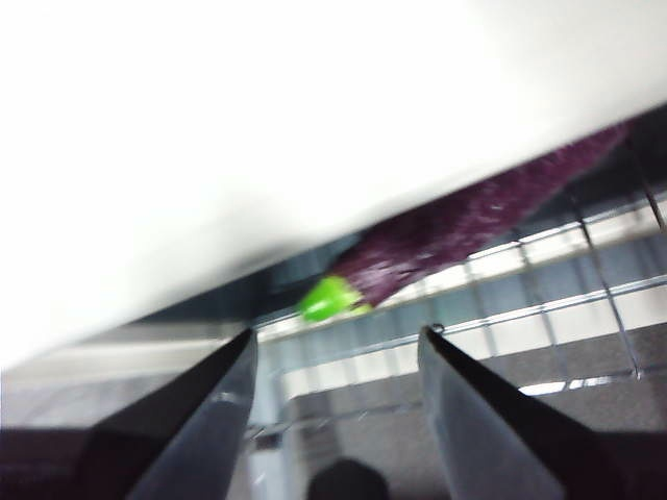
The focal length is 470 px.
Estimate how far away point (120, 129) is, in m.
0.08
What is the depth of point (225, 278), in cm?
10.8
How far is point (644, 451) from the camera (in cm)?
5.7
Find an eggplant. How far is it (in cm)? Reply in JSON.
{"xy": [469, 224], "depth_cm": 16.8}
